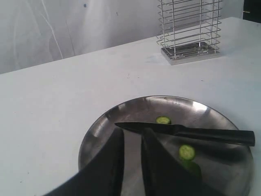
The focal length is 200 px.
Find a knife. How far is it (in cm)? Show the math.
Location: (196, 134)
Opposite edges: (120, 127), (255, 139)
Apparent size = sqrt((255 - 120)^2 + (139 - 127)^2) = 136 px
Real size: about 20.8 cm
Depth = focal length * real size / apparent size = 200 * 20.8 / 136 = 30.6 cm
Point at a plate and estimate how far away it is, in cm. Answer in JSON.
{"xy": [135, 100], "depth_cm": 42.1}
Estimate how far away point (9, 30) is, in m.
0.731
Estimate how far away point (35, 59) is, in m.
0.800
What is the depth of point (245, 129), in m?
0.338
